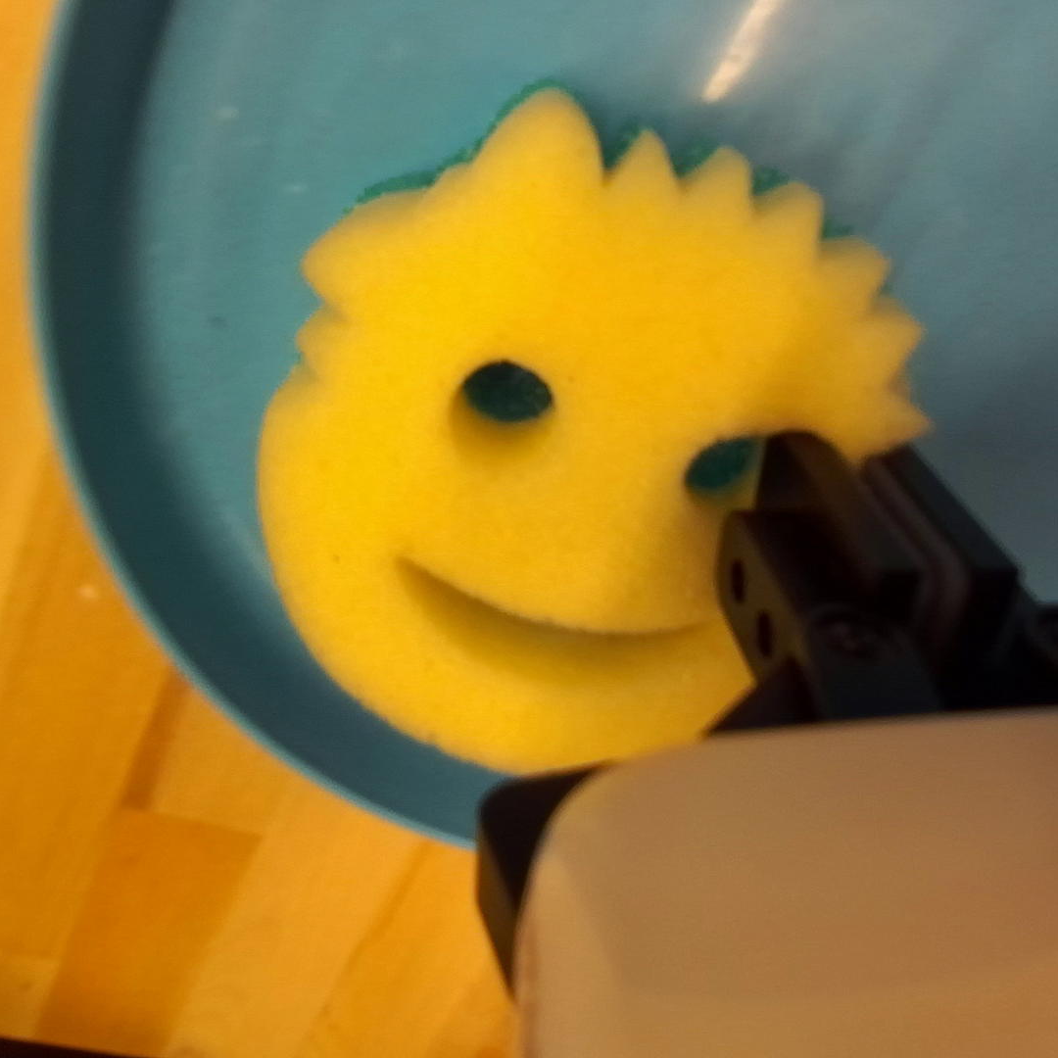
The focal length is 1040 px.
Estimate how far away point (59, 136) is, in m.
0.142
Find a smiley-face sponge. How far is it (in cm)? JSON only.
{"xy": [592, 321], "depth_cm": 14.6}
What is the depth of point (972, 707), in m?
0.115
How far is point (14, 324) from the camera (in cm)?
18.0
